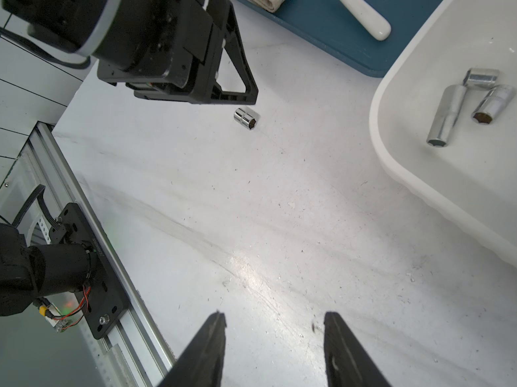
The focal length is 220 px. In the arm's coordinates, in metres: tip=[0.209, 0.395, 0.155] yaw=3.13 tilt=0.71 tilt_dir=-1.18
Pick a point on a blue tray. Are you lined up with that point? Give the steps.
Blue tray: at (321, 21)
Spot straight below the gripper: (321, 278)
Gap right in the picture ≈ 0.010 m
Gap up in the picture ≈ 0.271 m
Picture right, in the arm's axes = (cos(yaw), sin(yaw)) = (cos(3.13), sin(3.13)) = (-1.000, 0.012)
Picture up, in the arm's axes = (-sin(yaw), cos(yaw)) = (-0.012, -1.000)
Move = gap right × picture right + gap up × picture up = 0.010 × (-1.000, 0.012) + 0.271 × (-0.012, -1.000) = (-0.013, -0.271) m
Target = tip + move = (0.209, 0.395) + (-0.013, -0.271) = (0.196, 0.124) m
Distance to move = √((-0.013)² + (-0.271)²) = 0.271 m
Lined up (within 0.02 m)? 0.271 ≥ 0.02, so no
